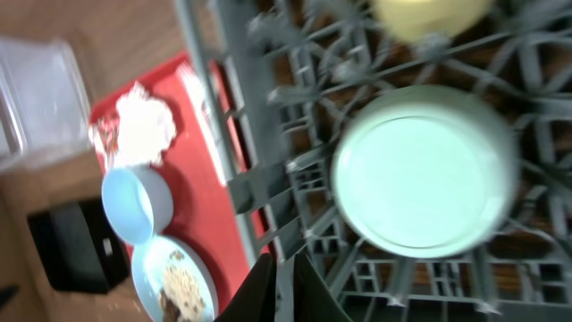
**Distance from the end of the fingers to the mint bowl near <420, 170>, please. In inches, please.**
Roughly 4.4 inches.

